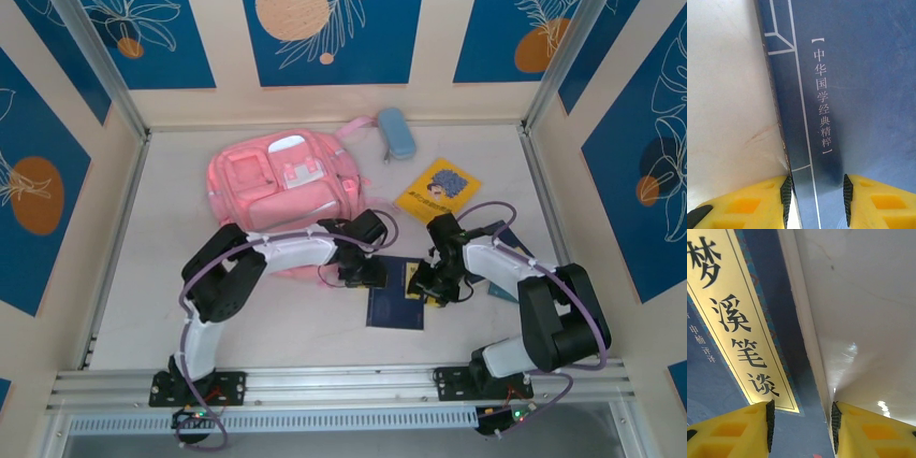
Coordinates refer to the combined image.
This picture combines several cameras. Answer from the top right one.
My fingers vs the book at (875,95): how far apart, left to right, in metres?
Right 0.027 m.

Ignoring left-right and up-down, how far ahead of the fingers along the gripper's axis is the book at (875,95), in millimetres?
12 mm.

